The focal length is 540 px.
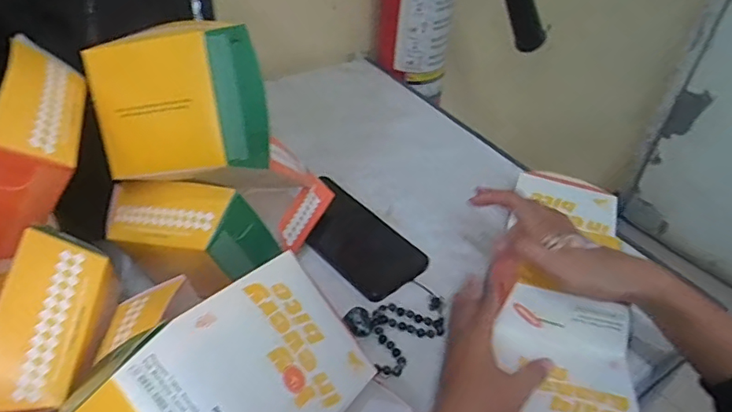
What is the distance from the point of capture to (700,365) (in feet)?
1.344

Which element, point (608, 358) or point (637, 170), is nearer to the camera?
point (608, 358)

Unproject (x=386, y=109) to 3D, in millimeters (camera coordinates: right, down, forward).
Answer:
(28, -131, 730)

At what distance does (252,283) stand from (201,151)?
4.51 inches

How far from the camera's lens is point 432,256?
0.534 metres

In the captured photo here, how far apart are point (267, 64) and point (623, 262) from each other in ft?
2.027

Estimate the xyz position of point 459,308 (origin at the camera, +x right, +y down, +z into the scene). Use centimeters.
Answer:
(8.2, 9.1, 47.4)

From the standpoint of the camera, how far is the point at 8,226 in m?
0.317

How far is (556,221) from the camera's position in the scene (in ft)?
1.526

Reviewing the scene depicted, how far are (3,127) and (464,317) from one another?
13.89 inches

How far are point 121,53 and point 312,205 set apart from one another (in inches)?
8.50

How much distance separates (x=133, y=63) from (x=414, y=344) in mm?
303

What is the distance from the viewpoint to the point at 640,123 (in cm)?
161.2

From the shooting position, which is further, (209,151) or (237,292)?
(209,151)

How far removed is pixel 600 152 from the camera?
5.763 ft

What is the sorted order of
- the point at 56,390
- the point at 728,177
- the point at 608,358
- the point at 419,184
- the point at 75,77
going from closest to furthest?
the point at 56,390, the point at 75,77, the point at 608,358, the point at 419,184, the point at 728,177

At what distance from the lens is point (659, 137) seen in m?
1.630

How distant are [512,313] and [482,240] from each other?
0.405ft

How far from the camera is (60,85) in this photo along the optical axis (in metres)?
0.342

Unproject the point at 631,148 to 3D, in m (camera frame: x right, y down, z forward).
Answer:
(0.826, -0.180, 1.670)

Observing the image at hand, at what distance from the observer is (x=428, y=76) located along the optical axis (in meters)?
0.853

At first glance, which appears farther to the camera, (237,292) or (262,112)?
(262,112)

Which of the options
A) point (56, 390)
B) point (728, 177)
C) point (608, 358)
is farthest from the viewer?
point (728, 177)
